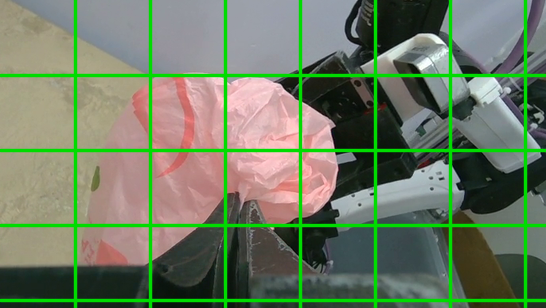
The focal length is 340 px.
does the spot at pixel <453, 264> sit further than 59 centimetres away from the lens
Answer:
yep
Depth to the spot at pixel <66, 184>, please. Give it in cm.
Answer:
49 centimetres
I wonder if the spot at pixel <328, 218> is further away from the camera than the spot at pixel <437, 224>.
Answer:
nope
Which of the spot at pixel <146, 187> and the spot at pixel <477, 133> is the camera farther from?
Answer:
the spot at pixel <477, 133>
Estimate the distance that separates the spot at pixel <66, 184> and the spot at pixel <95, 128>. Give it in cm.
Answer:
13 centimetres
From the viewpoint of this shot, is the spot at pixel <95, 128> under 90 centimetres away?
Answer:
yep
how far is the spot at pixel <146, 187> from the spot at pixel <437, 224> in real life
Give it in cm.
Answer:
104 centimetres
